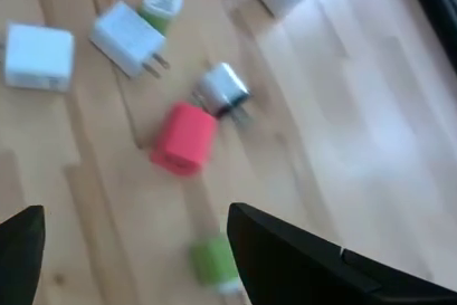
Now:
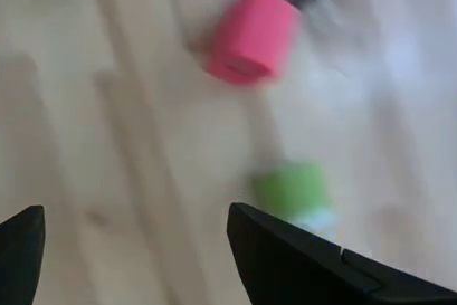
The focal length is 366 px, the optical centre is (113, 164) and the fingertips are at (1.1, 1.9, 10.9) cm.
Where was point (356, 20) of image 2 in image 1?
[265, 127]
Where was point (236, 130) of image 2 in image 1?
[177, 209]
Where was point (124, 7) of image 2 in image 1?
[88, 116]
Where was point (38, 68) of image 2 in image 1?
[19, 162]
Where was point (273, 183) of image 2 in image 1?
[207, 253]
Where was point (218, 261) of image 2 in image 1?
out of view
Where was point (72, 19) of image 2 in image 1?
[47, 125]
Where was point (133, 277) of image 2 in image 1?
out of view
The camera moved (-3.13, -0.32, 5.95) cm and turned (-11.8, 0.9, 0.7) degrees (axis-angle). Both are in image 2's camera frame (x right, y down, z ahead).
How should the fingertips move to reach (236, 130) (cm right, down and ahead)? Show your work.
Match in image 1: (177, 209)
Lens distortion: small
With the camera's turn undone = (177, 209) rotated by (11.8, -0.9, -0.7) degrees = (171, 133)
Shift in x = 171 - 236 = -65 px
Pixels from centre = 171 - 113 = 58 px
Depth = (focal length · move right - pixels from centre · move ahead) / shift = (366 · (-3.13) - 58 · 5.95) / (-65) = (-1145.58 - 345.1) / (-65) = -1490.68 / (-65) = 22.9 cm
Right of the camera = (x - centre x) · depth / focal length = (236 - 113) · 22.9 / 366 = 7.7 cm
Down from the camera = (y - centre y) · depth / focal length = (130 - 164) · 22.9 / 366 = -2.1 cm
From the fingertips = (right, down, depth) - fingertips = (7.7, -2.1, 22.9) - (1.1, 1.9, 10.9) = (6.6, -4.0, 12.0) cm
If I closed now, would that point be between the fingertips? no
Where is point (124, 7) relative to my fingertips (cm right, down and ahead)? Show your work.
Match in image 1: (88, 116)
Lens distortion: small
With the camera's turn undone = (88, 116) rotated by (11.8, -0.9, -0.7) degrees = (80, 36)
Shift in x = 80 - 124 = -44 px
Pixels from centre = 80 - 113 = -33 px
Depth = (focal length · move right - pixels from centre · move ahead) / shift = (366 · (-3.13) - (-33) · 5.95) / (-44) = (-1145.58 - (-196.35)) / (-44) = -949.23 / (-44) = 21.6 cm
Right of the camera = (x - centre x) · depth / focal length = (124 - 113) · 21.6 / 366 = 0.6 cm
Down from the camera = (y - centre y) · depth / focal length = (7 - 164) · 21.6 / 366 = -9.3 cm
From the fingertips = (right, down, depth) - fingertips = (0.6, -9.3, 21.6) - (1.1, 1.9, 10.9) = (-0.5, -11.2, 10.7) cm
If I closed now, would that point be between the fingertips? no
